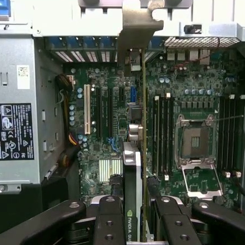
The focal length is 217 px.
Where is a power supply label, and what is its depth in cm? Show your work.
Pixel: (9, 132)
Opposite edges: (8, 104), (11, 160)
Size in pixels = √((11 − 8)² + (160 − 104)²) = 56 px
Physical size ≈ 6.3 cm
Depth = focal length × physical size / size in pixels = 217 × 6.3 / 56 = 24.4 cm
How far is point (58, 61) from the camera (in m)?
0.336
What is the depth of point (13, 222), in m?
0.249
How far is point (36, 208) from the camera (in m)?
0.248
